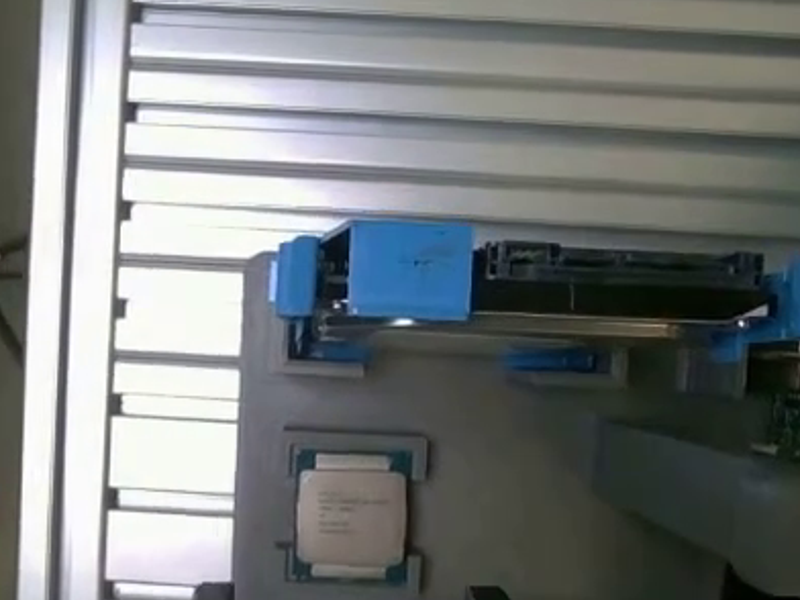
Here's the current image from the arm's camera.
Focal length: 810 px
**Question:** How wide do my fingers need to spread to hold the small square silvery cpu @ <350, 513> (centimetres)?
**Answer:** ~4.3 cm

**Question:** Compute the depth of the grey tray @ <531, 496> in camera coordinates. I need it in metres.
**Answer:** ~0.324 m

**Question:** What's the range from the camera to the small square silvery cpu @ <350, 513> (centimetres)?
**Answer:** ~31.3 cm

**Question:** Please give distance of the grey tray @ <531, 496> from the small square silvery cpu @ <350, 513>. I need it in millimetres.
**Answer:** ~75 mm

